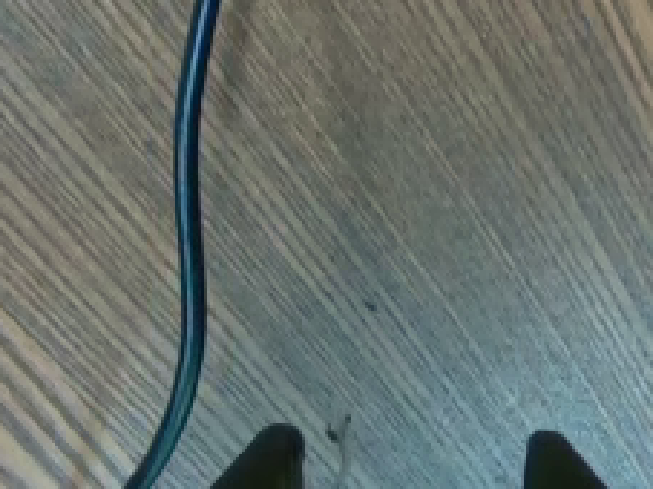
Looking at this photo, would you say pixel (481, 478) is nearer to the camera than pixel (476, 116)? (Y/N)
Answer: N.
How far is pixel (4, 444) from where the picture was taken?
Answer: The distance from the camera to pixel (4, 444) is 19.1 centimetres.
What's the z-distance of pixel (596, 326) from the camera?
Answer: Pixel (596, 326) sits 19.0 centimetres from the camera.
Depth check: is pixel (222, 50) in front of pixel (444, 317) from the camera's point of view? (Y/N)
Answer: Y.
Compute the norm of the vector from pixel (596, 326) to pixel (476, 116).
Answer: The distance from pixel (596, 326) to pixel (476, 116) is 5.4 centimetres.
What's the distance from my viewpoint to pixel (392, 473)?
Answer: The estimated depth of pixel (392, 473) from the camera is 20.2 centimetres.
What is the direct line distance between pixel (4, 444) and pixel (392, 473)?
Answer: As the crow flies, pixel (4, 444) to pixel (392, 473) is 7.7 centimetres.
